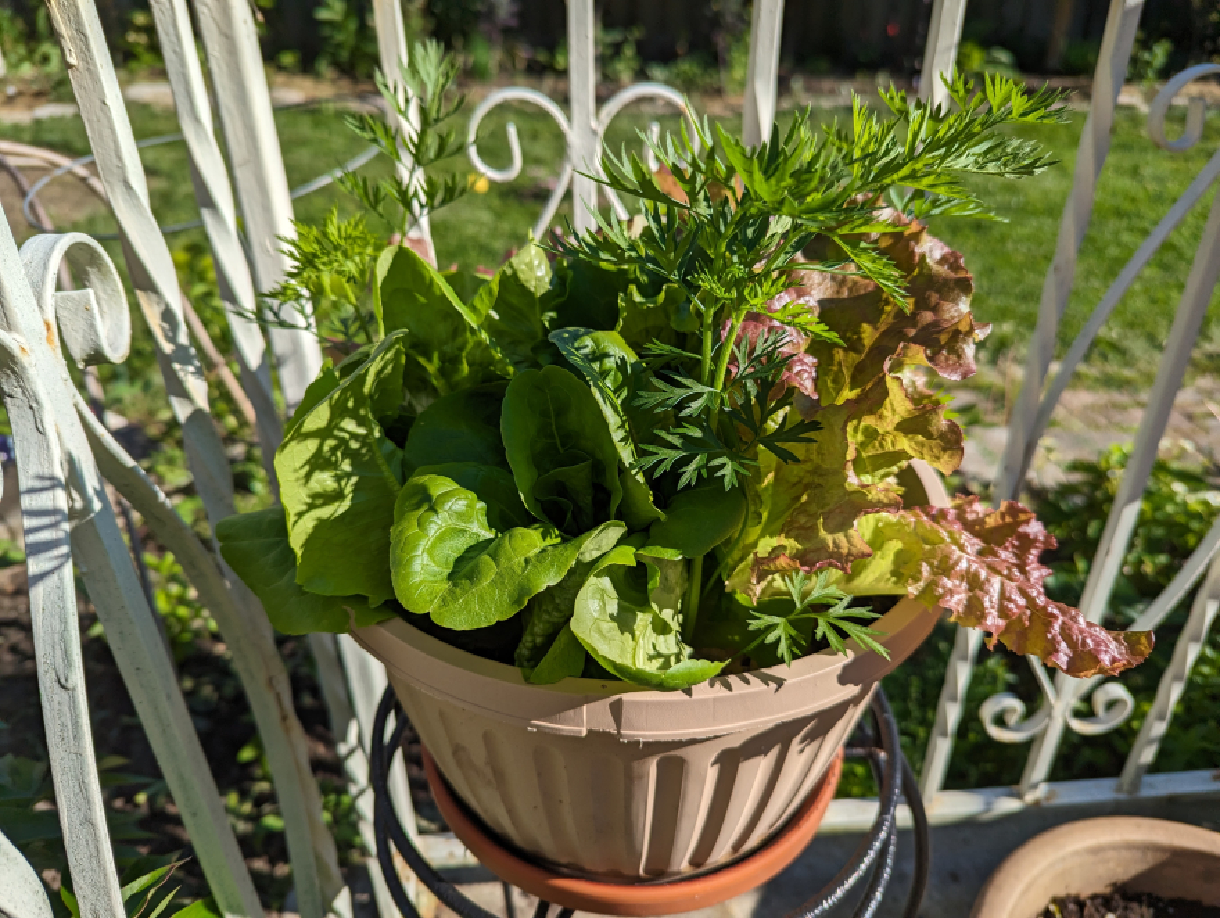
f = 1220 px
For my depth test, please say which of the scrolled metal fence detail near (569, 142) and the pot rim near (635, 699) is the farther object.
[A] the pot rim [B] the scrolled metal fence detail
[B]
Camera-to-lettuce leaf near (990, 583) range?
[A] 62cm [B] 143cm [C] 95cm
[A]
What's the physical length of the pot rim near (635, 699)?
[A] 14cm [B] 7cm [C] 28cm [D] 54cm
[C]
Checking: how far is the romaine lettuce leaf near (345, 481) from my camera right now?
[A] 132cm [B] 63cm
[B]
